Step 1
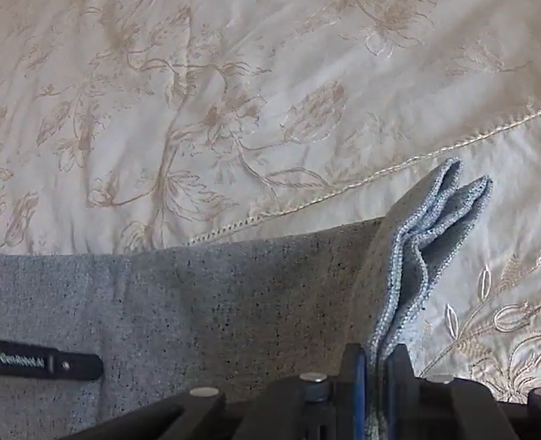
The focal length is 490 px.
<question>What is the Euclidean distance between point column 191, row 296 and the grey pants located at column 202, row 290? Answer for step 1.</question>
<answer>0.010 m</answer>
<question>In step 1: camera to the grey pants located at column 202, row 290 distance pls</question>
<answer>0.314 m</answer>
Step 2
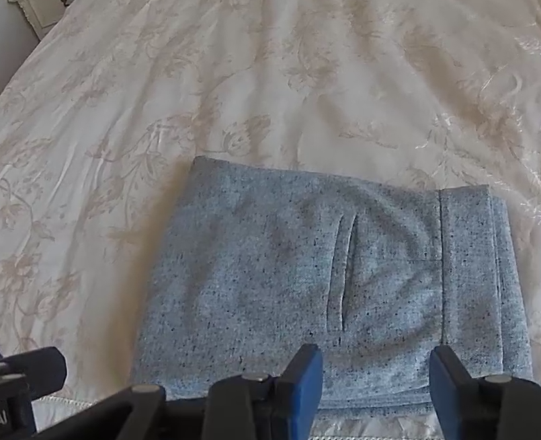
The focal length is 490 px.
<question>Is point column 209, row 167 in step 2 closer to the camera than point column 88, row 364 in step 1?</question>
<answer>No</answer>
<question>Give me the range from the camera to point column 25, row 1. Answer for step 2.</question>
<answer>1.546 m</answer>
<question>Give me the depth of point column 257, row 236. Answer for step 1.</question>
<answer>0.320 m</answer>
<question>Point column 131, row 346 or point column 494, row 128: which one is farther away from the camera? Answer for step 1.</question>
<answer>Point column 131, row 346</answer>
